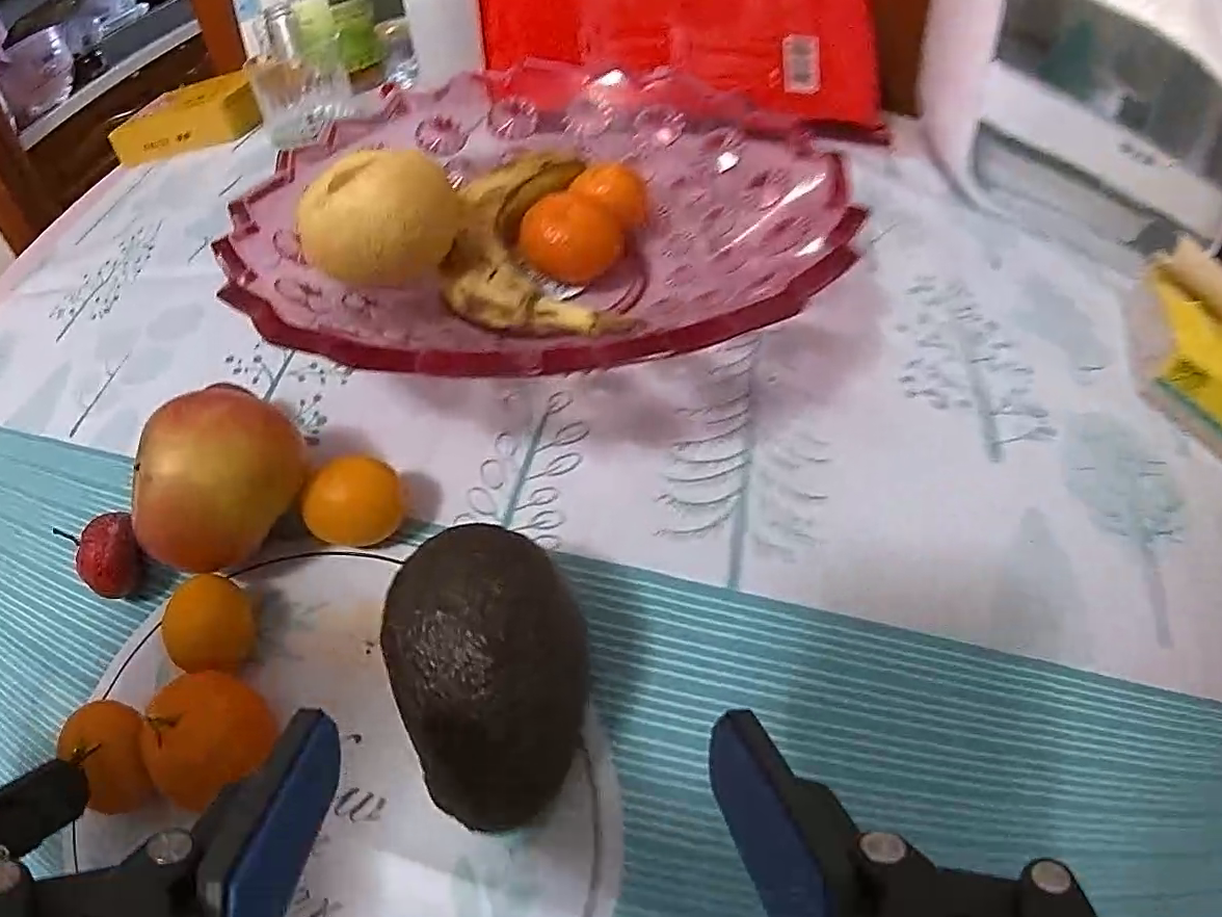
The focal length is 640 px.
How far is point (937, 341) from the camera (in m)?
0.251
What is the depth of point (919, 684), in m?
0.178
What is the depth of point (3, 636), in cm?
22.4
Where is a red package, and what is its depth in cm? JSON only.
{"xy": [679, 11], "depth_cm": 29.5}
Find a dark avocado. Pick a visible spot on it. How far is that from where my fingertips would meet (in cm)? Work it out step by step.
Where the fingertips would meet: pixel (529, 724), depth ≈ 12.9 cm
Dark avocado: pixel (486, 666), depth ≈ 14.7 cm
Forward = object depth - fingertip depth = 14.7 - 12.9 = 1.8 cm
Right of the fingertips ≈ -1.0 cm
Down from the fingertips ≈ -0.9 cm
Total distance = √(forward² + right² + down²) = √(1.8² + (-1.0)² + (-0.9)²) = 2.2 cm
